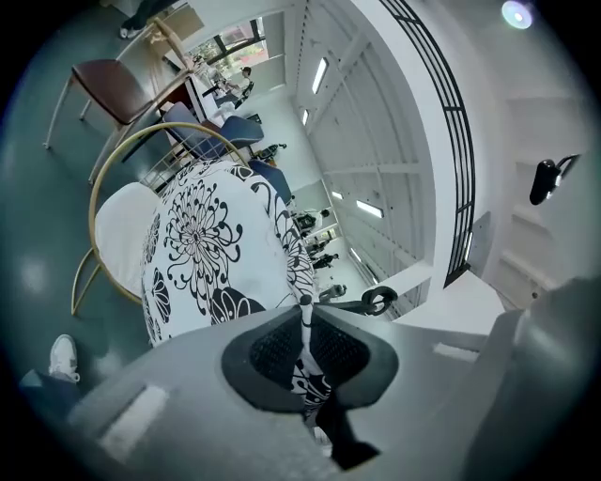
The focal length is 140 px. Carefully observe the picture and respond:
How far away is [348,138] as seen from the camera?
9.754 ft

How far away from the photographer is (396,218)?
2.62 m

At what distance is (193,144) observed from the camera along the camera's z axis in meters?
0.64

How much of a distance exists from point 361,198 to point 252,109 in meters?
5.34

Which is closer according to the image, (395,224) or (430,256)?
(430,256)

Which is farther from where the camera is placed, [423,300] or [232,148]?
[423,300]

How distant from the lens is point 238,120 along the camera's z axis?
81.0 centimetres

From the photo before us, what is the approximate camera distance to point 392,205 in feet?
8.41

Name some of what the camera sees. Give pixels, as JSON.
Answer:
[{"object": "gold hoop", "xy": [93, 202]}, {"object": "cushion", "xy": [211, 249]}]

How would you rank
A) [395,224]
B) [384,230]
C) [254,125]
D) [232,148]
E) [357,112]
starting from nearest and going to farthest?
1. [232,148]
2. [254,125]
3. [357,112]
4. [395,224]
5. [384,230]

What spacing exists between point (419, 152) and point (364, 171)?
175.7 cm

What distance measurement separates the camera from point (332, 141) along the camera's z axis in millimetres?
3884

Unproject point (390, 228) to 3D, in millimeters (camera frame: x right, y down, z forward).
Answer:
(2016, -203, 2939)

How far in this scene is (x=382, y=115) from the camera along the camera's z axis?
1590 mm

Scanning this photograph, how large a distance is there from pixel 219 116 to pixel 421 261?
3197mm

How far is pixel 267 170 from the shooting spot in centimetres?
93.9

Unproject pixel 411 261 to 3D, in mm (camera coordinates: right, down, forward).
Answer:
(2292, 503, 2513)

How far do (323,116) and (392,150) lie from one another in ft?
9.59
